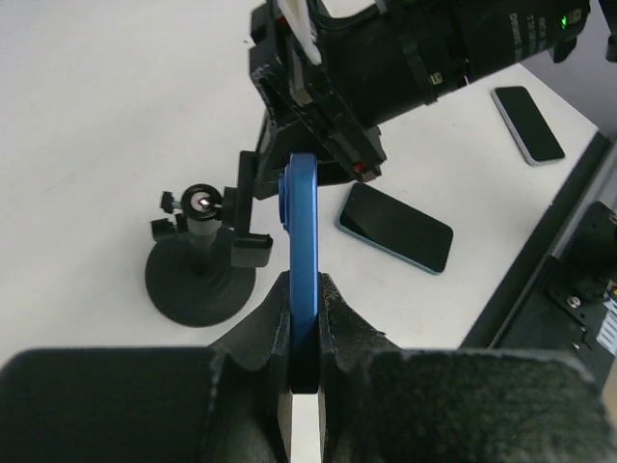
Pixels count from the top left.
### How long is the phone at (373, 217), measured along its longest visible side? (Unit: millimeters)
I make the phone at (373, 217) about 144 mm.

